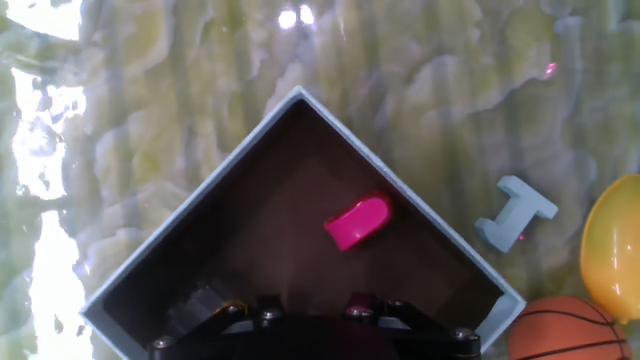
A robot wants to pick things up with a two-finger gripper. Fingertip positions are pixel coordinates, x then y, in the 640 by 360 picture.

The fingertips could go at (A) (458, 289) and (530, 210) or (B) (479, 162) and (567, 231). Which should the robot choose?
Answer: B

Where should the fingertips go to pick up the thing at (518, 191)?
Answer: [[476, 193], [537, 241]]

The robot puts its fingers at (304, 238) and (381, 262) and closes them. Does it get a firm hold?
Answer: No

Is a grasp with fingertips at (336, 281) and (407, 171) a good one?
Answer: No

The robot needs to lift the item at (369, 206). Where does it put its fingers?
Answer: [[317, 202], [393, 229]]

